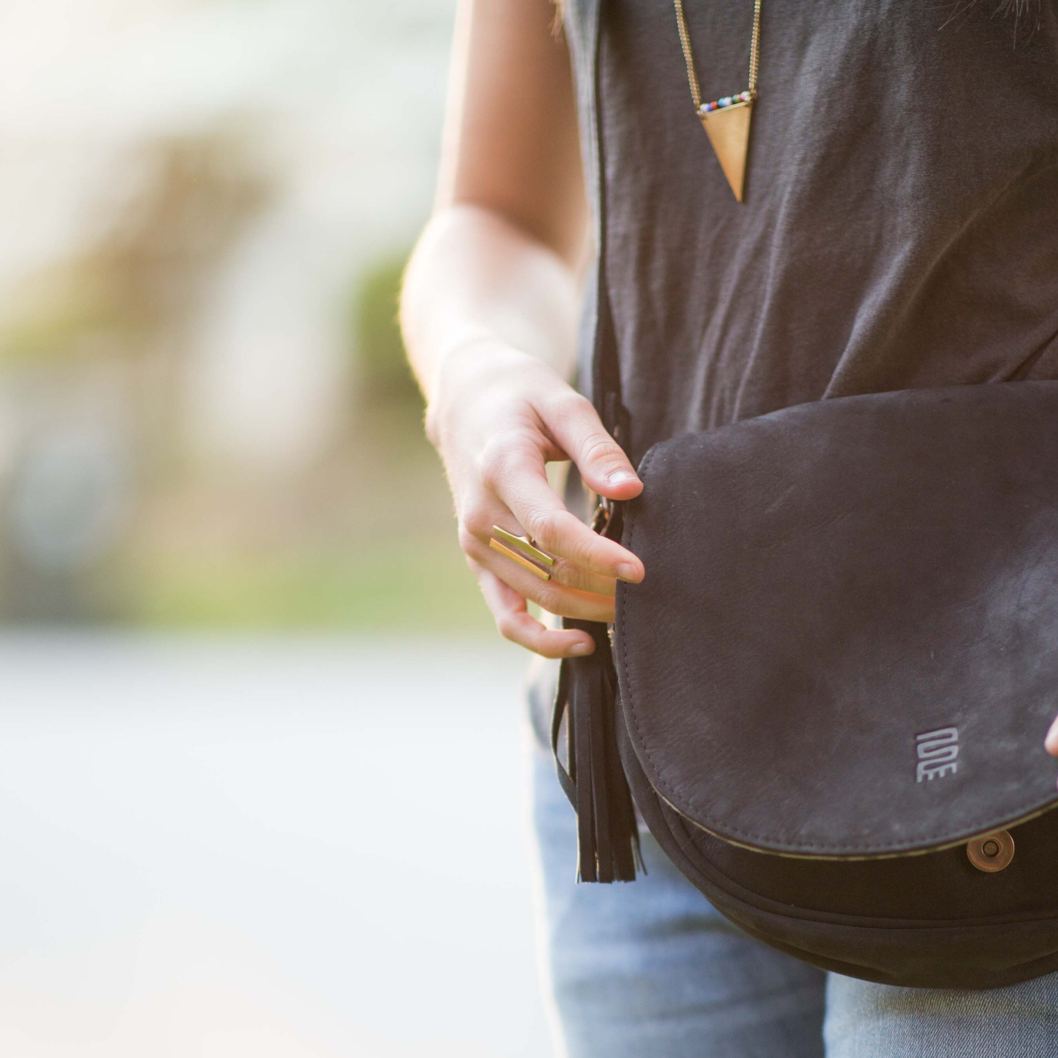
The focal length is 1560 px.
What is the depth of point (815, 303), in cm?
68.5
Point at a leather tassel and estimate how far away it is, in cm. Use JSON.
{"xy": [596, 764], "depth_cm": 67.7}
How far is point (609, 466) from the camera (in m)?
0.654
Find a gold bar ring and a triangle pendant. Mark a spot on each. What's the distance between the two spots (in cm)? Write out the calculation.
Gold bar ring: pixel (527, 549), depth ≈ 65.7 cm
Triangle pendant: pixel (730, 140), depth ≈ 70.0 cm
Offset across the image ≈ 20.5 cm
Depth offset = 70.0 - 65.7 = 4.3 cm
Total distance = sqrt(offset across the image^2 + depth offset^2) = sqrt(20.5^2 + 4.3^2) = 20.9 cm
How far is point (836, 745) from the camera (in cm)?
60.9
